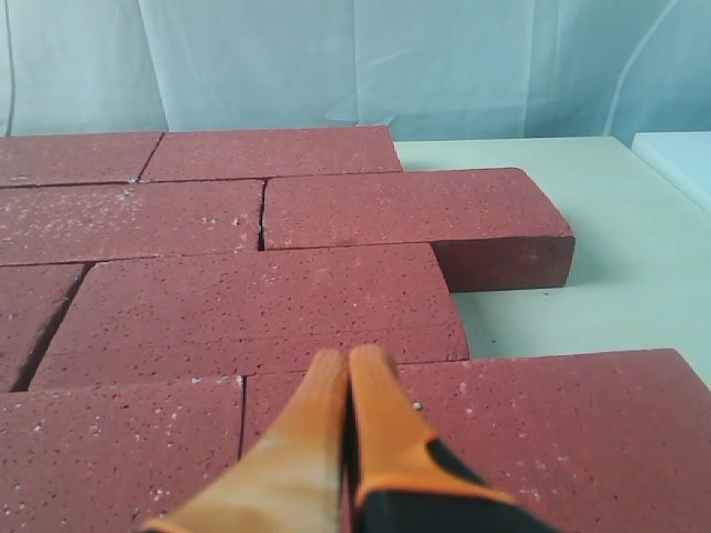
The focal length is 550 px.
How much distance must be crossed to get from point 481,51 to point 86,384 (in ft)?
1.88

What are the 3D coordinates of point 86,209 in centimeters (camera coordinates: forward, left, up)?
(44.1, 21.4, 2.7)

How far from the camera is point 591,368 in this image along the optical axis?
0.947ft

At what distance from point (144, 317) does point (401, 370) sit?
15.8 cm

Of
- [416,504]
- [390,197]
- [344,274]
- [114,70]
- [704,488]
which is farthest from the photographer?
[114,70]

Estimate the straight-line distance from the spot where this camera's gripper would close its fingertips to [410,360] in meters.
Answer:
0.19

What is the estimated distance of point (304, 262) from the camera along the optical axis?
0.38 metres

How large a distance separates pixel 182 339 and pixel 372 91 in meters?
0.47

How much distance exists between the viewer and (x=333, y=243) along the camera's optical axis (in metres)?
0.40

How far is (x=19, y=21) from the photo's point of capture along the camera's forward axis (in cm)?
64.1

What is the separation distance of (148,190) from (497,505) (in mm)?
453

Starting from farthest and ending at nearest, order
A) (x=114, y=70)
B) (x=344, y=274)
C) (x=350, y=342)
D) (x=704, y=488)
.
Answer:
(x=114, y=70) > (x=344, y=274) > (x=350, y=342) > (x=704, y=488)

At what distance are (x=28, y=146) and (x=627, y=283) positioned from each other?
1.857 ft

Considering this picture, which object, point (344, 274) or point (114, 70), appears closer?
point (344, 274)

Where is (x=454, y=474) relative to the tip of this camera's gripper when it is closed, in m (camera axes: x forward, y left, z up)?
(-0.048, -0.014, 0.002)

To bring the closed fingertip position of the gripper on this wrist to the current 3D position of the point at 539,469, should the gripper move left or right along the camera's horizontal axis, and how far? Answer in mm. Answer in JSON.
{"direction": "right", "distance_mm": 81}

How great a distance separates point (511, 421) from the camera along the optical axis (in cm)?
25.9

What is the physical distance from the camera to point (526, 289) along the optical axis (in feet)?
1.43

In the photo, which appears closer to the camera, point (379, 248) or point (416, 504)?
point (416, 504)

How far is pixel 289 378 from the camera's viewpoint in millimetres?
284

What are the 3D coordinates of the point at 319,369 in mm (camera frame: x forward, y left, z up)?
(103, 7, -24)

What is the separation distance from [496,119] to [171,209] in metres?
0.45

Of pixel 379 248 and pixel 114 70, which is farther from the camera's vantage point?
pixel 114 70

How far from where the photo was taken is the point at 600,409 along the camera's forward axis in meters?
0.27

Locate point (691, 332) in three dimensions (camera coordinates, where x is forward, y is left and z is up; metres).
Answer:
(0.394, -0.240, -0.064)

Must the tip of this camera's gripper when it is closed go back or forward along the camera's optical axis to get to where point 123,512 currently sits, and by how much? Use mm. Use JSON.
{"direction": "forward", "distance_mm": 105}

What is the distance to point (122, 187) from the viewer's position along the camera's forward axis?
18.64 inches
